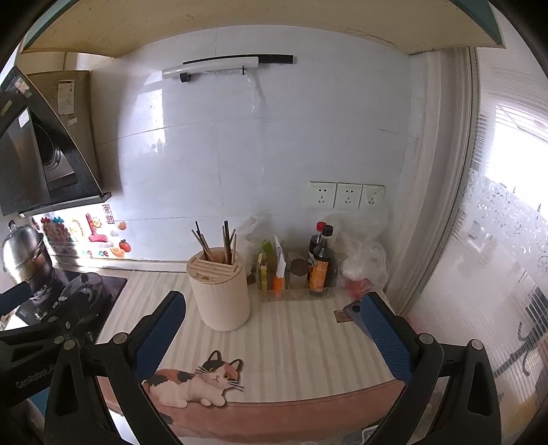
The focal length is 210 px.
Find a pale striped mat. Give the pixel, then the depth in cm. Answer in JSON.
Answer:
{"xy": [295, 335], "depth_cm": 54.1}

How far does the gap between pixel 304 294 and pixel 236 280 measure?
27.1 centimetres

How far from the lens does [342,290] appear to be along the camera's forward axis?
0.652 m

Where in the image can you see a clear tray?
(298,291)

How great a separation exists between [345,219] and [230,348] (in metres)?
0.532

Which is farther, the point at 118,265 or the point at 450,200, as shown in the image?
the point at 118,265

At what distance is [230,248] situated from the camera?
0.536 m

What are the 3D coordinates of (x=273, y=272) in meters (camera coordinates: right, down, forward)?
(0.003, 0.120, 0.621)

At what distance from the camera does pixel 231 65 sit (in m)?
0.390

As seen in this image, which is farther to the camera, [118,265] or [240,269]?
[118,265]

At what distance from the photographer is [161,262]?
0.737m

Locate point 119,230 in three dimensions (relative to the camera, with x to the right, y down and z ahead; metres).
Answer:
(-0.589, -0.007, 0.658)

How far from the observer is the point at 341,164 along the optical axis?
1.911 feet

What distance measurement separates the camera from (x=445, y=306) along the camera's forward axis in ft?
1.547

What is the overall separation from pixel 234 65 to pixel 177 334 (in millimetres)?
738

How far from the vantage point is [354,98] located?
47.2cm

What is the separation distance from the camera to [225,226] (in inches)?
20.22

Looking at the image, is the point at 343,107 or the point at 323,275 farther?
the point at 323,275

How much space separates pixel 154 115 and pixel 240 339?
677mm
